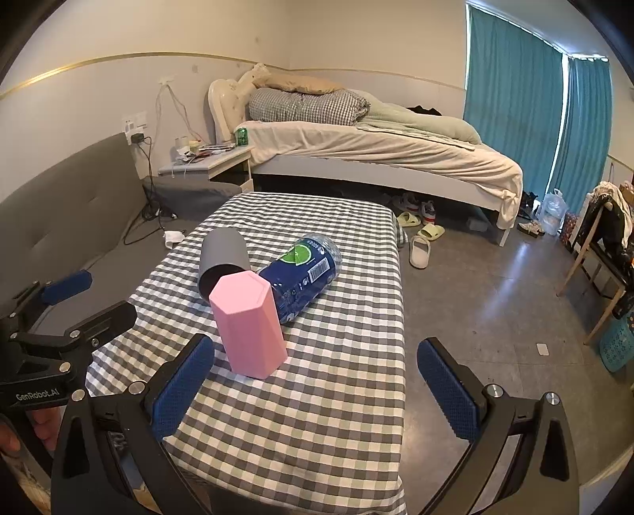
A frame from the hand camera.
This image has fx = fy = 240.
The spot at pixel x=440, y=100 is further than the spot at pixel x=348, y=89 by how much? A rough figure will do. Tell me briefly.
Answer: 0.5m more distance.
how far away is the spot at pixel x=319, y=328 from the camera in this shot
A rough figure will do. Tell me briefly.
Answer: 0.3m.
Please tell me whether the spot at pixel x=302, y=71 or the spot at pixel x=518, y=194 is farther from the camera. Answer in a sentence.
Answer: It's the spot at pixel x=302, y=71.
Looking at this photo, what's the depth of the spot at pixel x=452, y=144? A rough figure will do. Tell me briefly.
Answer: Around 1.2m.
If I'm looking through this camera, how far away is the spot at pixel x=228, y=311? A rough figure will do. Tell me briefly.
Answer: Looks like 0.2m.
